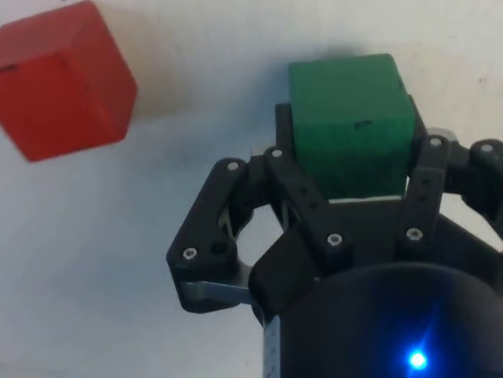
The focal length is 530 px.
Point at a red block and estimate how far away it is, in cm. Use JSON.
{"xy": [65, 91], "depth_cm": 22.2}
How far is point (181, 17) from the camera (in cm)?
25.5
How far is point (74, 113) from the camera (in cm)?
23.1
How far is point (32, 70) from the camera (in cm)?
21.5
